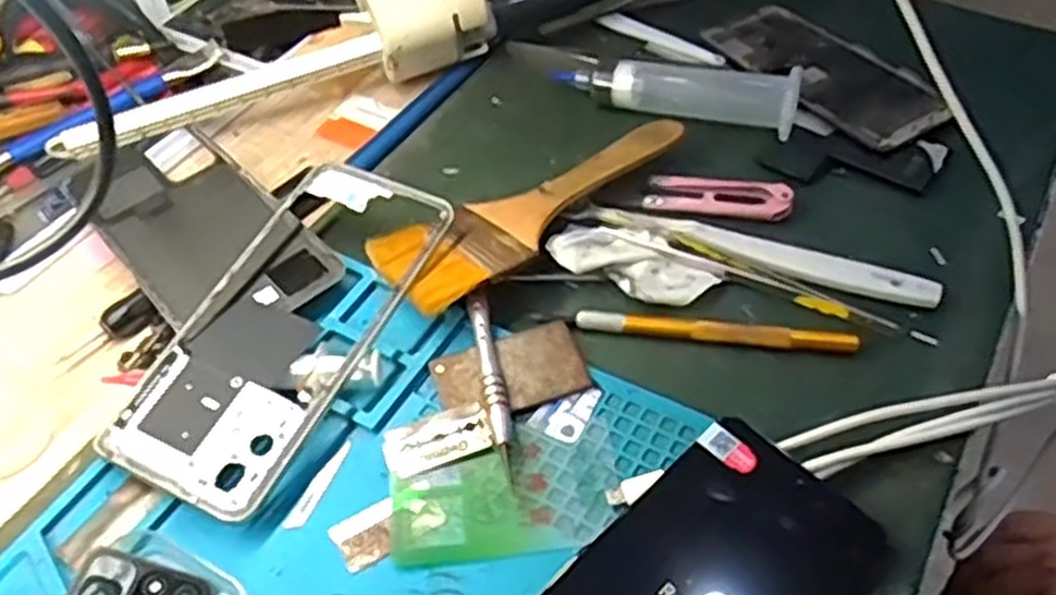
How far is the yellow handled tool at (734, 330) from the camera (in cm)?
36.6
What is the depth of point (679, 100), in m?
0.449
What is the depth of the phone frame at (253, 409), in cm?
36.2
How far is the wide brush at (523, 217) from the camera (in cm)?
40.8
